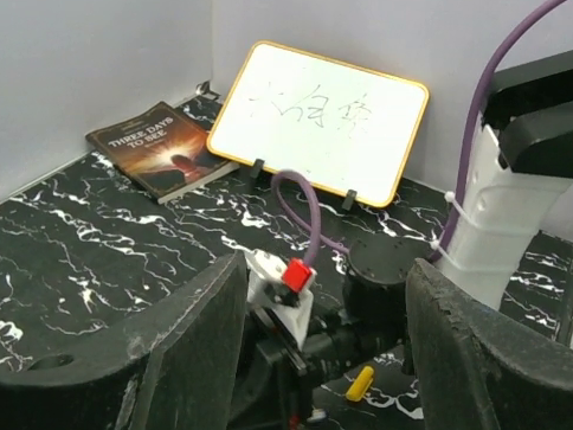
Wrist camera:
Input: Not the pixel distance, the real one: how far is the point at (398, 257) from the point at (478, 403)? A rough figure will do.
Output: 0.34 metres.
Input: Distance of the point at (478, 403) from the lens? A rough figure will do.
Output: 0.08 metres.
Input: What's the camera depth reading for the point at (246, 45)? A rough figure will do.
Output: 0.94 metres.
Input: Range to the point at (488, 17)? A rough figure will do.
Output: 0.67 metres.
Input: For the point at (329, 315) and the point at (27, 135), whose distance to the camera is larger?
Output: The point at (27, 135).
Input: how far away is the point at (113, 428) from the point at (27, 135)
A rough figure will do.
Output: 0.77 metres.
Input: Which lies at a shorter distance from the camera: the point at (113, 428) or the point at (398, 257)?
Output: The point at (113, 428).
